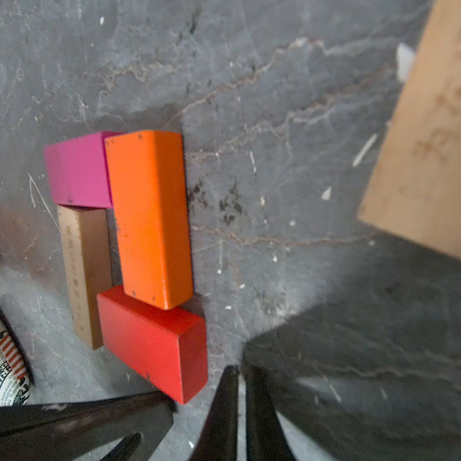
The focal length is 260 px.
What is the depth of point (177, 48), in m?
0.09
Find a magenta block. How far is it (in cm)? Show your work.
Pixel: (77, 172)
Edge pixels: (78, 207), (83, 136)
Size in the image = sqrt((83 - 78)^2 + (207 - 136)^2) = 71 px
Actual size: about 3.1 cm
Depth = focal length * actual size / size in the image = 260 * 3.1 / 71 = 11.4 cm
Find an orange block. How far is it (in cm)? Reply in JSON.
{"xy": [148, 215], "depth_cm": 9.3}
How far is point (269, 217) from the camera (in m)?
0.08
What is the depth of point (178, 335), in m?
0.10
